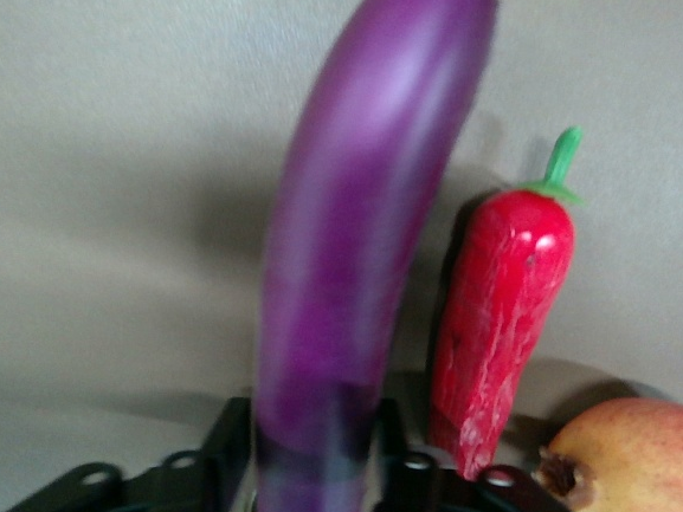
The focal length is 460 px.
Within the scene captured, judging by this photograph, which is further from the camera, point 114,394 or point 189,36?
point 114,394

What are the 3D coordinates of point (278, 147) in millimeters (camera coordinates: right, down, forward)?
(-19, -33, 137)

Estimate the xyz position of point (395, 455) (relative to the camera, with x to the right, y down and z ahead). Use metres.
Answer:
(0.014, 0.053, 0.122)

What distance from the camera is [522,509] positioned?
97 millimetres

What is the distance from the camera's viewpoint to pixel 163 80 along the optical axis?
128mm

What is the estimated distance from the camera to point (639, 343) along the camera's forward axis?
176 mm

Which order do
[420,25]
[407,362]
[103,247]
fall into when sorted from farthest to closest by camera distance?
[407,362], [103,247], [420,25]

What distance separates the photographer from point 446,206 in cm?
14.8

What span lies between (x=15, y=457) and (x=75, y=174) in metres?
0.10

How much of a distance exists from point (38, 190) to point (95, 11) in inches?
2.09

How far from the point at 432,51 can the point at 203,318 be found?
4.24 inches

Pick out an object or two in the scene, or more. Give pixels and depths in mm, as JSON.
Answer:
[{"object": "eggplant", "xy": [361, 234], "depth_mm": 99}, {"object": "chili", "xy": [502, 317], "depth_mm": 133}]

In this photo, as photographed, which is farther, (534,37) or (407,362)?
(407,362)

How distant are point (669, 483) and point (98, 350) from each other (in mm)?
189

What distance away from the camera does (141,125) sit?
0.13 m

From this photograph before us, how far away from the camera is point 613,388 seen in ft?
0.59

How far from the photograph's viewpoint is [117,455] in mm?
164

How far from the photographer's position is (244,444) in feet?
0.47
